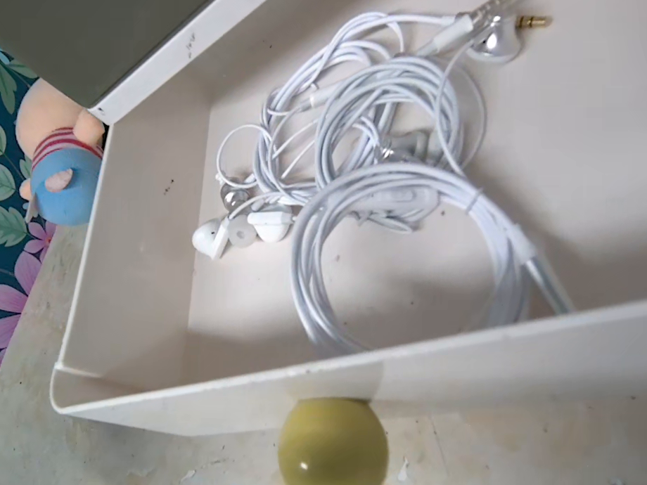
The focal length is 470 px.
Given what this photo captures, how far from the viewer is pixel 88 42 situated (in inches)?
6.64

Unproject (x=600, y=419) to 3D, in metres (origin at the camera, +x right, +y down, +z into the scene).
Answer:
(0.099, 0.061, 0.179)

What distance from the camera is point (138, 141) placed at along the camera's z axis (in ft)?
0.686

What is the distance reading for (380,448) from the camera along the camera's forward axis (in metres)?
0.115

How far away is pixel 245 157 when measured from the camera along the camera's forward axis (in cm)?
22.0

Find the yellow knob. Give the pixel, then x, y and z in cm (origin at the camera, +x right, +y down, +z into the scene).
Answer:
(332, 456), at (0.2, 4.7, 10.9)

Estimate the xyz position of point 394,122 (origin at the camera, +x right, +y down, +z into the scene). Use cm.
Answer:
(2.3, -3.8, 17.3)

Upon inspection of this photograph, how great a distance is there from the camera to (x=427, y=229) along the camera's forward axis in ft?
0.499

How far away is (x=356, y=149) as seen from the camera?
0.557 ft

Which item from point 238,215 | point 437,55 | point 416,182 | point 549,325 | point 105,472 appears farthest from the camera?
point 105,472

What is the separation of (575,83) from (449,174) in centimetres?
4.3

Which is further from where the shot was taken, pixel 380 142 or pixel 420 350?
pixel 380 142

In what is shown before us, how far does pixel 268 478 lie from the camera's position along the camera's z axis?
0.242 metres

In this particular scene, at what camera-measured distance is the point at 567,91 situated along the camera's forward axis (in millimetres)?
148

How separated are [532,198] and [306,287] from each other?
6.6 cm

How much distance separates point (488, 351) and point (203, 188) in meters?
0.176

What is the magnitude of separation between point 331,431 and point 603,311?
6.2cm

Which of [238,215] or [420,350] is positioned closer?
[420,350]
